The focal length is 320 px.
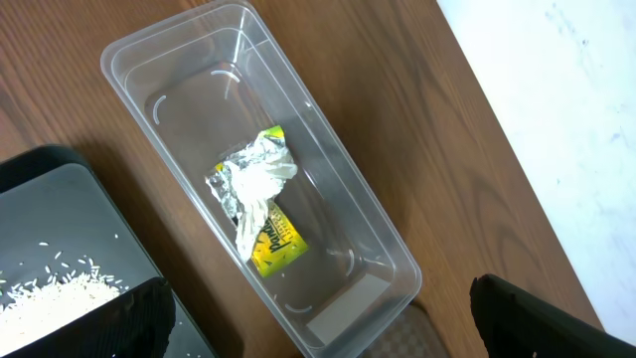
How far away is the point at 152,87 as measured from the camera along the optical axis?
0.32 m

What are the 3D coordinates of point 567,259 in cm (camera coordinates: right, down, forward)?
(41.7, 13.3, 53.6)

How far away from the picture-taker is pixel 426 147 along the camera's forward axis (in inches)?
17.98

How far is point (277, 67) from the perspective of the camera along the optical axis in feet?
0.96

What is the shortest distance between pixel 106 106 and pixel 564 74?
0.53 m

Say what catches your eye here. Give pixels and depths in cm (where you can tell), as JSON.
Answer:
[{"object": "clear tub", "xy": [189, 124]}, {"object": "crumpled wrapper", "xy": [260, 203], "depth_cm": 31.4}]

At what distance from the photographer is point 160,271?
0.32m

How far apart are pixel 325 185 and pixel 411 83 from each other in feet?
0.69

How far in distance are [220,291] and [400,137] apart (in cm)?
29.7

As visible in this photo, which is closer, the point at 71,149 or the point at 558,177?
the point at 71,149

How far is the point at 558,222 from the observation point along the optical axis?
1.694 ft

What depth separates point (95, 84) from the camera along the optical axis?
0.32 m

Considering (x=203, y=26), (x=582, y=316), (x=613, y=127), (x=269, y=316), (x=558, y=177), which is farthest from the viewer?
(x=582, y=316)

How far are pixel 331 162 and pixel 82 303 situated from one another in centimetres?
26.6

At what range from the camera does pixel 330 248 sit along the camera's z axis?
0.39m

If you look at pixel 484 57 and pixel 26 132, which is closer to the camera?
pixel 26 132

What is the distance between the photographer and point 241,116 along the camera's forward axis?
0.36m

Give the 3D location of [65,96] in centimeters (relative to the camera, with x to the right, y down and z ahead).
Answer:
(-24.5, -7.9, 30.7)
